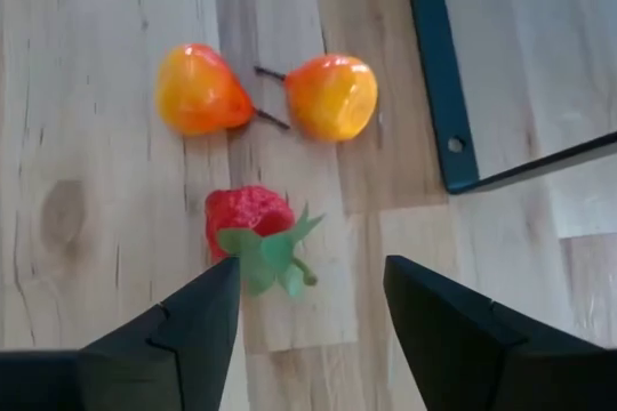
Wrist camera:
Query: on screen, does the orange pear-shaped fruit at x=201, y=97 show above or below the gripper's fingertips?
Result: In the image, the orange pear-shaped fruit at x=201, y=97 is above the gripper's fingertips.
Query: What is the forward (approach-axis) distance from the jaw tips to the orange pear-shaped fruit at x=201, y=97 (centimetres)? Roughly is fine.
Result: Close to 4 centimetres.
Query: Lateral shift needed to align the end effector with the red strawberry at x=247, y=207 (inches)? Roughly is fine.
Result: Around 1 inch left.
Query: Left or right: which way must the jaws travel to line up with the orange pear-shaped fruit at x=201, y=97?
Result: Left, I think.
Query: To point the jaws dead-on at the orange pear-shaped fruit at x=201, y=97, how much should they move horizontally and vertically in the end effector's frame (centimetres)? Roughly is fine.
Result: Move 4 centimetres to the left and 5 centimetres up.
